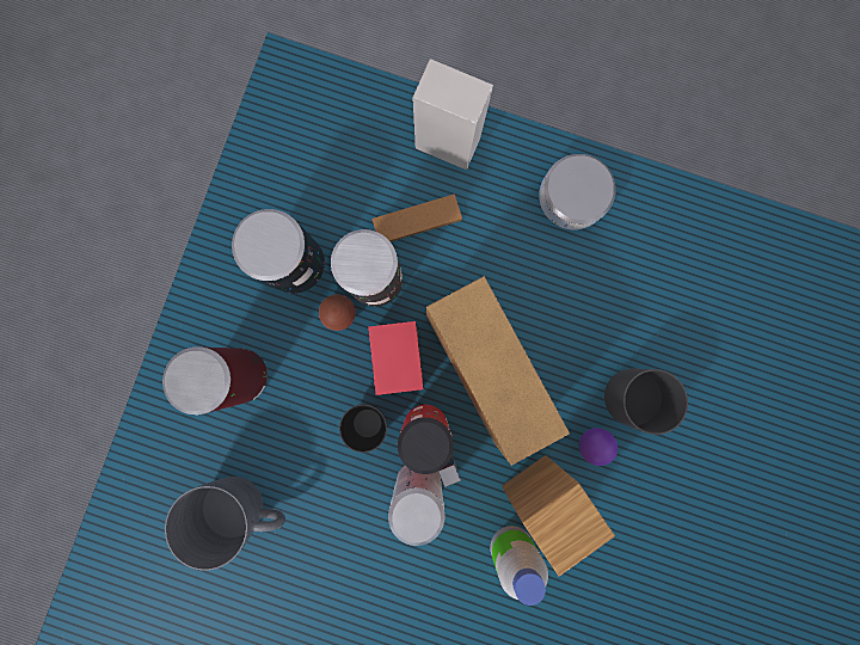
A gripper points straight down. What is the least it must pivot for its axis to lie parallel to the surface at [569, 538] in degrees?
90

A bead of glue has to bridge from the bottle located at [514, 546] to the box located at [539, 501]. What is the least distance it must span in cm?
0.6

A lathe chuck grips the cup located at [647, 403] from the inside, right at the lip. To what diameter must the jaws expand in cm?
6.7

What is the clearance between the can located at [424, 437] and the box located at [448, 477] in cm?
1.5

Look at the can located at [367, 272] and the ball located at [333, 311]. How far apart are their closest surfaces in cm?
0.6

